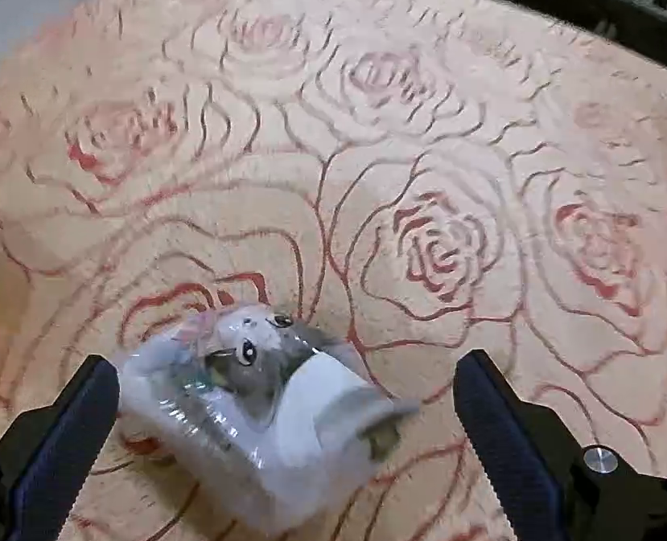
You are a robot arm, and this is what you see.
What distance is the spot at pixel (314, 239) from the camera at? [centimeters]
It's 21.0 cm away.
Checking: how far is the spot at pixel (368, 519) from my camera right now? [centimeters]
Around 14.1 cm.
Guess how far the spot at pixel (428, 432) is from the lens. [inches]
The camera is 6.4 in from the spot at pixel (428, 432).
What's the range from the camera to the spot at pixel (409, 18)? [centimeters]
Around 37.9 cm.
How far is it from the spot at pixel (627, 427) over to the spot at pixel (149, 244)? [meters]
I get 0.212 m.
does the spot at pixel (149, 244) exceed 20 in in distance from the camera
no
